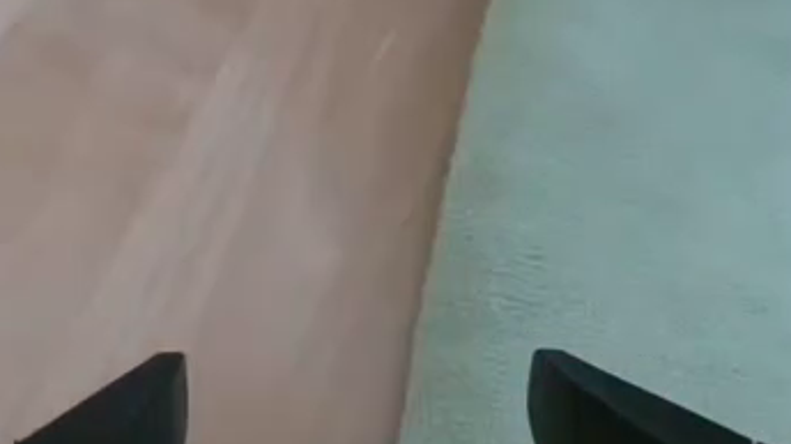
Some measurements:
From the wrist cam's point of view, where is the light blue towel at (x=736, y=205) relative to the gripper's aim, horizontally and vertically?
You point straight at the light blue towel after moving 103mm right and 3mm up.
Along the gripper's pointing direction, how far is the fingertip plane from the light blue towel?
Measured along the approach axis, the fingertips are short of the light blue towel by 88mm.
